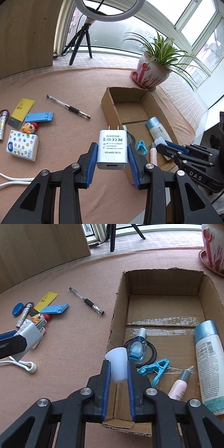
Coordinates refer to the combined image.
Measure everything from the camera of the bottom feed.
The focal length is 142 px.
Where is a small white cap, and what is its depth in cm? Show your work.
Position in the image: (117, 363)
Opposite edges: (114, 348), (124, 381)
Apparent size = sqrt((124 - 114)**2 + (381 - 348)**2) = 34 px
Actual size ~ 2.9 cm
Depth = focal length * actual size / apparent size = 142 * 2.9 / 34 = 12.1 cm
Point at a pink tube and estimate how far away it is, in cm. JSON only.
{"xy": [180, 385], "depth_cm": 16.9}
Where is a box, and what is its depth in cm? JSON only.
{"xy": [208, 294], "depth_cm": 21.8}
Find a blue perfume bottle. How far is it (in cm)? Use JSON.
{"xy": [137, 347], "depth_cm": 21.9}
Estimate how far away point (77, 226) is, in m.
0.370
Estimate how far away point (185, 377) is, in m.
0.175
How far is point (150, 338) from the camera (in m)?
0.239
